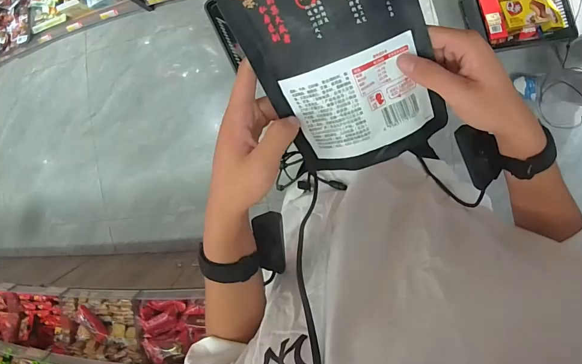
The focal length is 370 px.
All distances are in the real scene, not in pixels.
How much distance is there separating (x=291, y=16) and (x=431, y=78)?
123 millimetres

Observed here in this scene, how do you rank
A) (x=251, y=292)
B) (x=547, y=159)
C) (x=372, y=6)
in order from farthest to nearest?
1. (x=251, y=292)
2. (x=547, y=159)
3. (x=372, y=6)

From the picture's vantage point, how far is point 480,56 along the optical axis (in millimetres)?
266

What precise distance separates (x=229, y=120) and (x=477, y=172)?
25.8cm

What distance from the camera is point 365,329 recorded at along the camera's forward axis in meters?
0.246

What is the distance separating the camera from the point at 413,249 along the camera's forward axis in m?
0.321

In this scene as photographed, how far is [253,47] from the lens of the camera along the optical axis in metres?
0.295

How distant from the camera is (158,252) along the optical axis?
60.70 inches

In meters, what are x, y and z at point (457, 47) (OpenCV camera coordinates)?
(0.138, -0.112, 0.272)

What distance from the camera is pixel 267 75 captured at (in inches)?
12.19

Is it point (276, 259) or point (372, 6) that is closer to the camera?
point (372, 6)

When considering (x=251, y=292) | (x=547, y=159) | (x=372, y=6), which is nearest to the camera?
(x=372, y=6)

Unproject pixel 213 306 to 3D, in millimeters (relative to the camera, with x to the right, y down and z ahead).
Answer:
(-84, 132, 373)

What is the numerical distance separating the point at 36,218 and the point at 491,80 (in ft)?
6.375

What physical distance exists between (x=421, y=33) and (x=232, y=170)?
200 mm

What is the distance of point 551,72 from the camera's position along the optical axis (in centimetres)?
111.4

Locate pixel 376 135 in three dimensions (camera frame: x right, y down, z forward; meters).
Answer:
(0.073, -0.040, 0.312)

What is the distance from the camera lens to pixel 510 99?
27.1 cm

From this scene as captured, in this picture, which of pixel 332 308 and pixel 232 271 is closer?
pixel 332 308

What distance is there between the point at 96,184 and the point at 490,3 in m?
1.731

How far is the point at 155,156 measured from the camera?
4.918 feet

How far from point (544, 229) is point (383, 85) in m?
0.235

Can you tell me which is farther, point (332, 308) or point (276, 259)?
point (276, 259)
